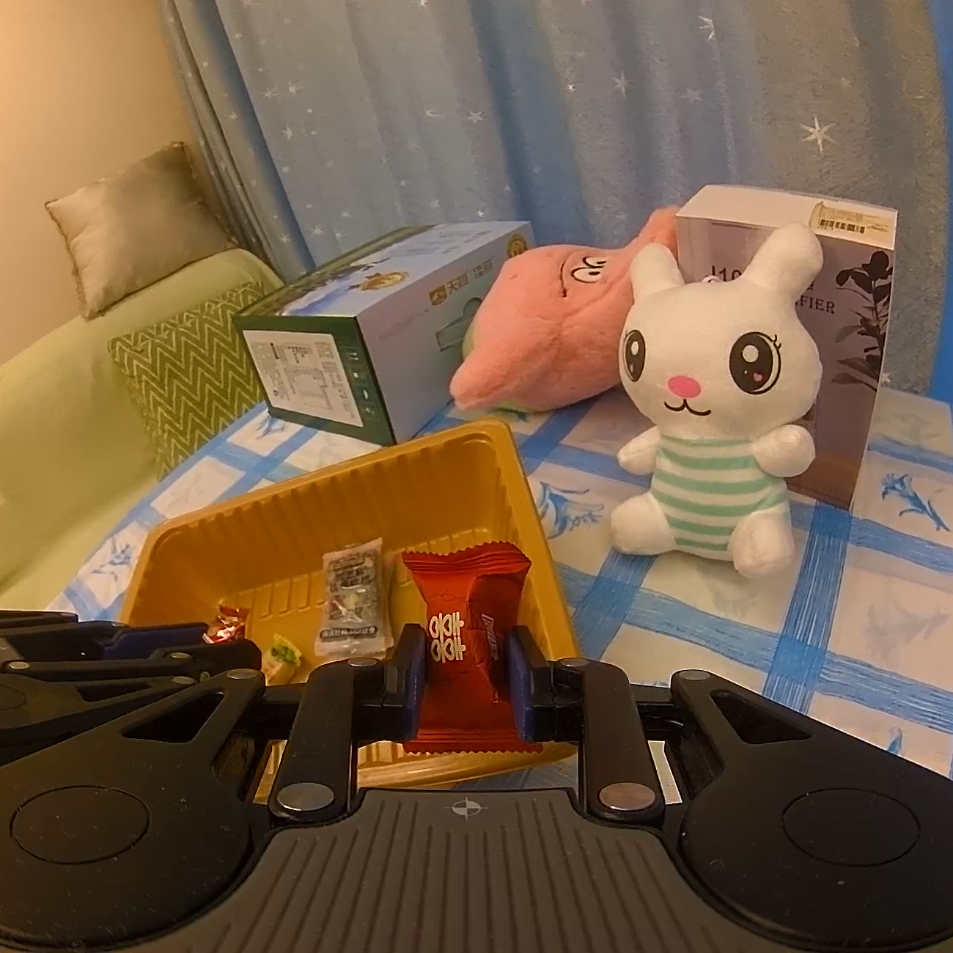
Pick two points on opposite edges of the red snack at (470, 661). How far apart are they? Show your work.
Physical size ~ 5.4 cm
Edge pixels: (468, 549), (472, 751)
Size in the image = sqrt((472 - 468)**2 + (751 - 549)**2) = 202 px
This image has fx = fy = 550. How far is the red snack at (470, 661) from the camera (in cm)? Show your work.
Distance from the camera = focal length * physical size / size in the image = 550 * 5.4 / 202 = 14.7 cm
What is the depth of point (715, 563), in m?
0.308
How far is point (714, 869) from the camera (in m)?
0.043
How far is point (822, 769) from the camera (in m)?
0.055
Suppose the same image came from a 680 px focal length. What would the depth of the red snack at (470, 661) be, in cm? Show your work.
Distance from the camera = focal length * physical size / size in the image = 680 * 5.4 / 202 = 18.2 cm
